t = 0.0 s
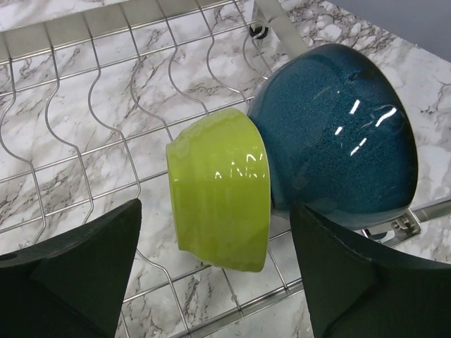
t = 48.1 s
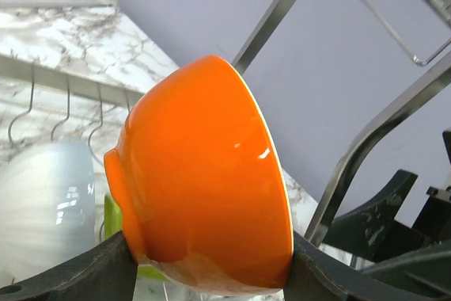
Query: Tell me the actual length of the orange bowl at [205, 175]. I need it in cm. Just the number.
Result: 9.0
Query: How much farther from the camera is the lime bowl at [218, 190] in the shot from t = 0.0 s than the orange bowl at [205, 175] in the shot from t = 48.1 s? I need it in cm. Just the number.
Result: 3.6
